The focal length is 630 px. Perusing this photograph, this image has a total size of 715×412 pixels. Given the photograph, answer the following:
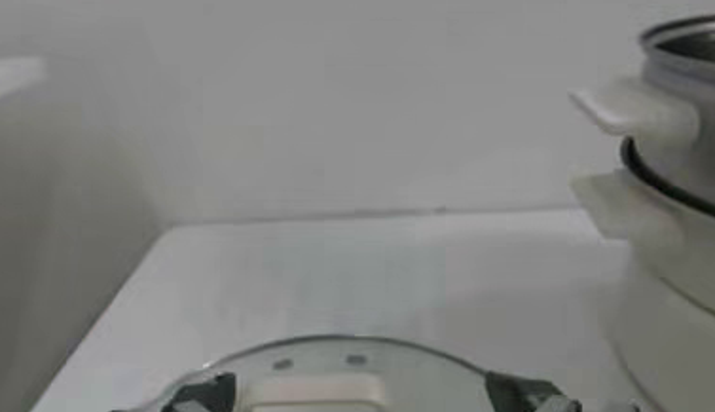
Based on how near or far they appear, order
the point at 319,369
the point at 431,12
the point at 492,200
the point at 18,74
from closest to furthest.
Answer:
1. the point at 319,369
2. the point at 18,74
3. the point at 431,12
4. the point at 492,200

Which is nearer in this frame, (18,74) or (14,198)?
(18,74)

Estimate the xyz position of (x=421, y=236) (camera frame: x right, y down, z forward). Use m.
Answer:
(0.067, 0.032, 0.658)

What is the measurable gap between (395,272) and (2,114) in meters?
0.467

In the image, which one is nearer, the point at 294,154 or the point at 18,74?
the point at 18,74

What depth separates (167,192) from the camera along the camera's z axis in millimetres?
707

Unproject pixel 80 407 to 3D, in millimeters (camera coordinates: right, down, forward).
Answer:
(-200, 145, 433)

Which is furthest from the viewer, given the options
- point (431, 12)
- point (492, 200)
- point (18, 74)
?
point (492, 200)

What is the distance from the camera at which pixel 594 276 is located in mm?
563

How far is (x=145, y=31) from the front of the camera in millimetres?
642

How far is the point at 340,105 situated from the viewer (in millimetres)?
669

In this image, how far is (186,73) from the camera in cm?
65.8

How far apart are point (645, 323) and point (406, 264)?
0.245 metres

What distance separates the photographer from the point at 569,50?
0.644 m

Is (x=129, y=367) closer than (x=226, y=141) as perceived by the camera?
Yes

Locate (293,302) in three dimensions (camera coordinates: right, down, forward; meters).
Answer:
(-0.058, 0.086, 0.549)

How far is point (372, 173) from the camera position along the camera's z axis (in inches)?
27.42

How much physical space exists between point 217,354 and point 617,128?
32.9 cm

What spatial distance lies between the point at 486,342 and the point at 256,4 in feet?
1.300

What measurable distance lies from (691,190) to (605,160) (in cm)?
36.2

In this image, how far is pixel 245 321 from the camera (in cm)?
52.3

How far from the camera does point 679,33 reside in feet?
1.436

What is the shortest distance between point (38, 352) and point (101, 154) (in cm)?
29.8
